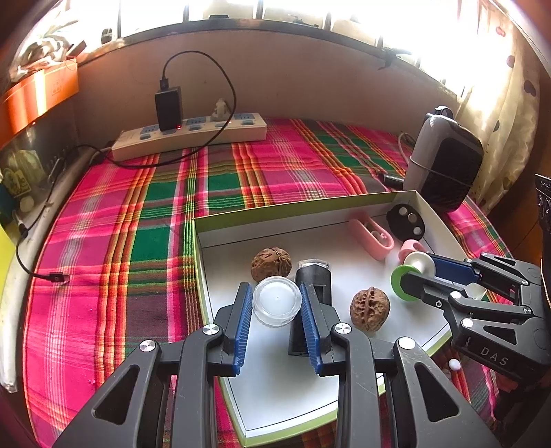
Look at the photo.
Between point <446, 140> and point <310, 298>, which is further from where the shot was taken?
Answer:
Point <446, 140>
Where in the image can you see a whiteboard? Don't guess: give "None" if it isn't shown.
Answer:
None
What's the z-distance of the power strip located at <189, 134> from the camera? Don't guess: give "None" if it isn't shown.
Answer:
Approximately 27.2 centimetres
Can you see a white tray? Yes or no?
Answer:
Yes
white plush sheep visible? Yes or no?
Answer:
No
